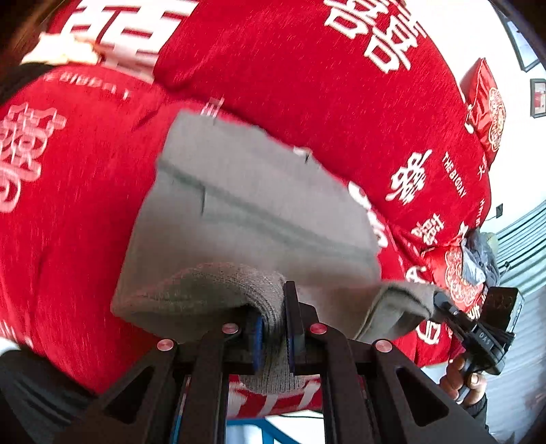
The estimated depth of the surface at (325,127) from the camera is 417 mm.
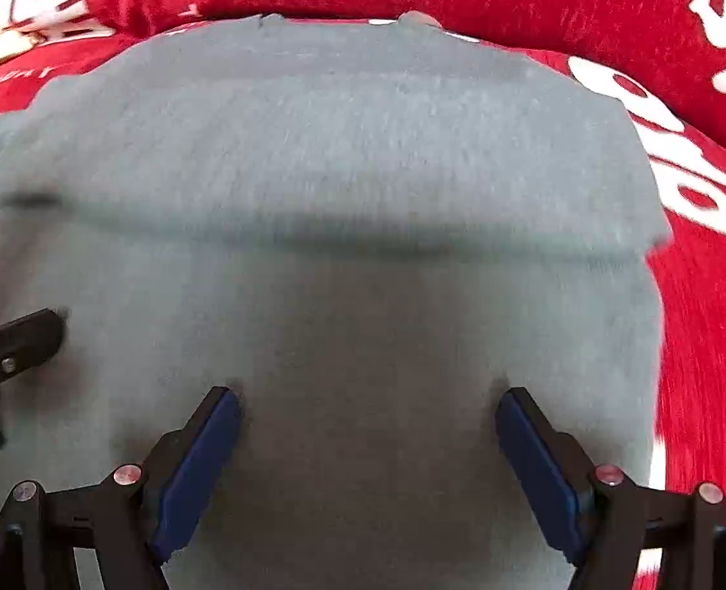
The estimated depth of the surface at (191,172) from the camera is 153 mm.
